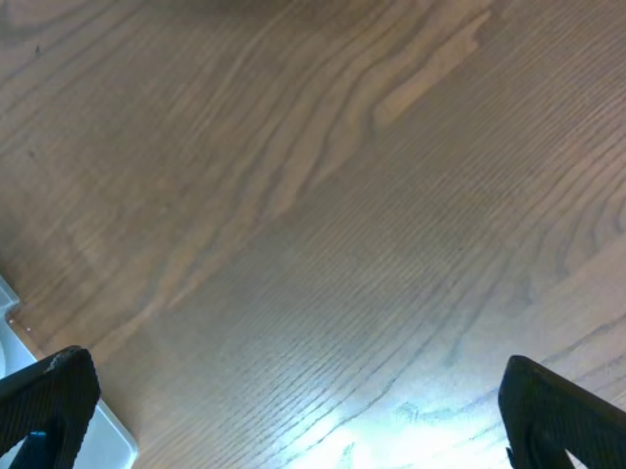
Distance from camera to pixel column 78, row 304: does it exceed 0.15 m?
Yes.

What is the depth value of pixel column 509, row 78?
~32.4 cm.

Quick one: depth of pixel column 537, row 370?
~8.5 cm.

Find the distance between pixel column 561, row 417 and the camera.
~7.5 cm.

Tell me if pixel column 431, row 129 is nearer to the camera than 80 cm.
Yes.

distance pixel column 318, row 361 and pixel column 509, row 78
~26.3 cm.

